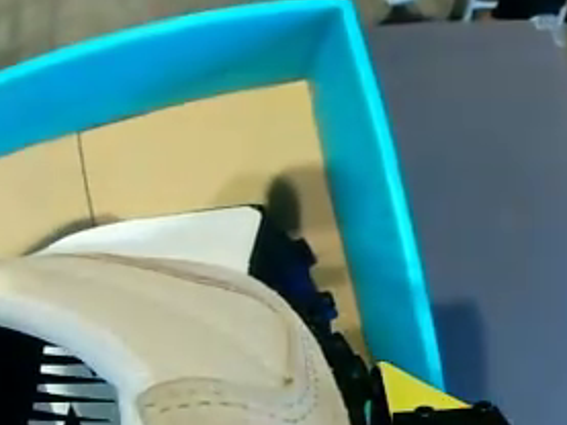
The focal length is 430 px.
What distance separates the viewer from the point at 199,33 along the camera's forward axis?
24.3cm

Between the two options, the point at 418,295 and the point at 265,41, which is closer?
the point at 418,295

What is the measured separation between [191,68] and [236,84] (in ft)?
0.206

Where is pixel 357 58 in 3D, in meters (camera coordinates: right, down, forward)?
(0.042, -0.091, 0.239)

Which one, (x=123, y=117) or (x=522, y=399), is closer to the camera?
(x=123, y=117)

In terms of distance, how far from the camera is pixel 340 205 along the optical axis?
35.1cm

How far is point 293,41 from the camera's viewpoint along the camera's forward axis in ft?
0.937

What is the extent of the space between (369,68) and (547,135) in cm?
29.5

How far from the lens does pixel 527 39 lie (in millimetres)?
413

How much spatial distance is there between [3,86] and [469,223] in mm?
410

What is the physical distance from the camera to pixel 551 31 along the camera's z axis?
417 mm

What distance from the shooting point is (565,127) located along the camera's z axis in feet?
1.352

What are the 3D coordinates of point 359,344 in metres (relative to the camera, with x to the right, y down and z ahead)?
(0.066, 0.118, 0.368)

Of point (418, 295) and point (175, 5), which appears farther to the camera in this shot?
point (175, 5)

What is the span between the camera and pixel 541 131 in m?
0.408

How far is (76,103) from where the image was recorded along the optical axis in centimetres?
29.2

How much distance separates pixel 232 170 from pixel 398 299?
17.9 centimetres

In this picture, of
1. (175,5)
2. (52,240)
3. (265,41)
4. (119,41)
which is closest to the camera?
(119,41)

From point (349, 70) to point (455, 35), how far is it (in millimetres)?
230

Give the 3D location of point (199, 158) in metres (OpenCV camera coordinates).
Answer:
(-0.072, -0.046, 0.363)

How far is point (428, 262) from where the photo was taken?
1.276ft

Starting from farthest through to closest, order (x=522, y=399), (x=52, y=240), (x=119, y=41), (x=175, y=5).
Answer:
1. (x=175, y=5)
2. (x=522, y=399)
3. (x=52, y=240)
4. (x=119, y=41)

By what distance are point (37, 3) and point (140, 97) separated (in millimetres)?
1227
